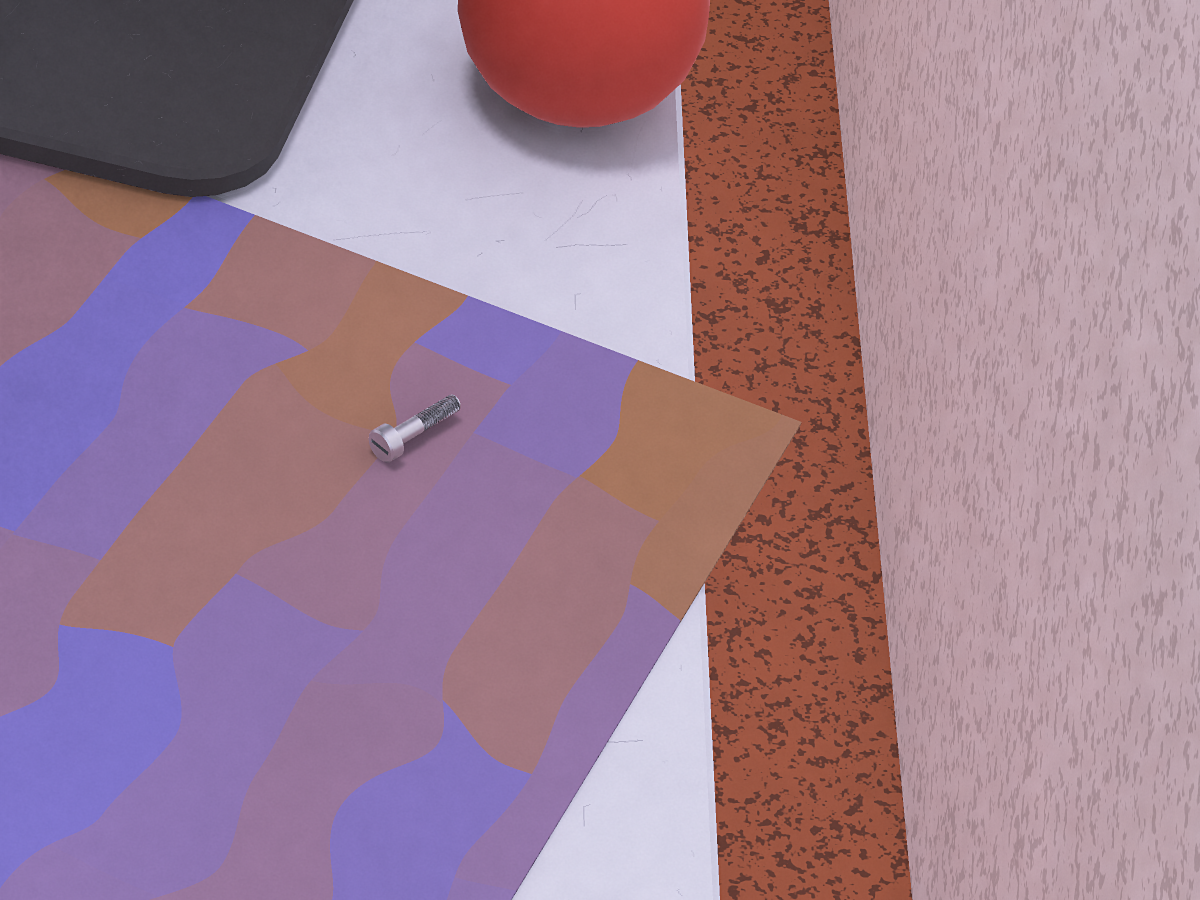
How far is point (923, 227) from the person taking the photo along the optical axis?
205.6cm

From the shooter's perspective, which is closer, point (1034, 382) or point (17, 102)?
point (17, 102)

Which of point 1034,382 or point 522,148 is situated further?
point 1034,382

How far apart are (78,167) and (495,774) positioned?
0.786 ft

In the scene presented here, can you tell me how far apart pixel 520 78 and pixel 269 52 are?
0.252ft

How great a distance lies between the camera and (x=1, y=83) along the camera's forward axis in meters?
1.09

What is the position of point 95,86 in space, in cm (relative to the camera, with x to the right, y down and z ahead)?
(-14.1, -10.2, 109.9)

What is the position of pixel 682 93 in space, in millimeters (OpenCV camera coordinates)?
(50, -218, 2397)

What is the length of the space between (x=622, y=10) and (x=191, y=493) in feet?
0.62

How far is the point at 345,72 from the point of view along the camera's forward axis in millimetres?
1132

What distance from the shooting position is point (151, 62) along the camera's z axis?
3.638 ft

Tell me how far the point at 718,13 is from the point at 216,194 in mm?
1401

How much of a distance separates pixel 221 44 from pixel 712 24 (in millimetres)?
1352

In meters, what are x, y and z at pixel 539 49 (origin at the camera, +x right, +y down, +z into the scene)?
(-0.017, -0.111, 1.084)

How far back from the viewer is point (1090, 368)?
1.61 metres

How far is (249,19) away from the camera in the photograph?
3.698ft

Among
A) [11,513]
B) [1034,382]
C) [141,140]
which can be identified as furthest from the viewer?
[1034,382]

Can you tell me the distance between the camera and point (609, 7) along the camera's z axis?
1.08 m

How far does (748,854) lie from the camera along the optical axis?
1.97m

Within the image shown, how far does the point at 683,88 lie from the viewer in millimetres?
2401

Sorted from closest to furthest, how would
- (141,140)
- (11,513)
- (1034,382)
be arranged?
(11,513), (141,140), (1034,382)

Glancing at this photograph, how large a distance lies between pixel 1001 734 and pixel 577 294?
2.379 feet

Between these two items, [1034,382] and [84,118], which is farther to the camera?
[1034,382]
